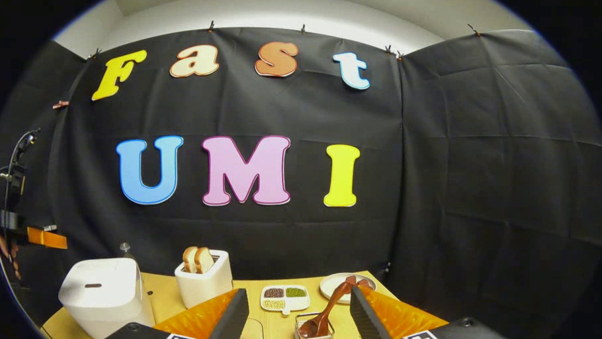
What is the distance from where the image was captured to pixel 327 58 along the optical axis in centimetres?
98.1

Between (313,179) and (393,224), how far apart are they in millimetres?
519

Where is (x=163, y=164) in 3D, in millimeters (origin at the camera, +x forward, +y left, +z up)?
(720, 550, 42)

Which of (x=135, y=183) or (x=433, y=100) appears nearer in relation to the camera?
(x=135, y=183)

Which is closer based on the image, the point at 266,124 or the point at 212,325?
the point at 212,325

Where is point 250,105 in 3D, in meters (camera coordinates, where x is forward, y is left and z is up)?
(0.840, 0.209, 0.310)

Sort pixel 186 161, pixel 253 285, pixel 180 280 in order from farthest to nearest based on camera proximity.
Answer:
pixel 186 161 > pixel 253 285 > pixel 180 280

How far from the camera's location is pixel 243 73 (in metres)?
0.84

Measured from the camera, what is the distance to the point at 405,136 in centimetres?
106.5

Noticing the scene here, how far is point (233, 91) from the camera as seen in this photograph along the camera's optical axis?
0.82m

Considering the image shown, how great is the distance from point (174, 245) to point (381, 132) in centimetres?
113.6

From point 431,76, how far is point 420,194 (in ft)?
2.53

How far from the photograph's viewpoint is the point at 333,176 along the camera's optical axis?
0.92 metres

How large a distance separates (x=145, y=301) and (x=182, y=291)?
0.13 m

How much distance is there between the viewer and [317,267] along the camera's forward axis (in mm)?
863

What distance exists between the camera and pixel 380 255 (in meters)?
0.96

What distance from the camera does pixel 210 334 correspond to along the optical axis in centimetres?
6.4

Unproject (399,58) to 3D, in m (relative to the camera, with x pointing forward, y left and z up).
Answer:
(1.159, -0.672, 0.901)

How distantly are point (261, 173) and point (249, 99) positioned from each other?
0.36 metres

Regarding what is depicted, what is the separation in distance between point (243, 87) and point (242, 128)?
21.8cm

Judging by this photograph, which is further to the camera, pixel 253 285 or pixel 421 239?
pixel 421 239

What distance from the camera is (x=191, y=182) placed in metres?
0.75

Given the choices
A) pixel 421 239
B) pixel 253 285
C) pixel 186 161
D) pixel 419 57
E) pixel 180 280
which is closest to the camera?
pixel 180 280
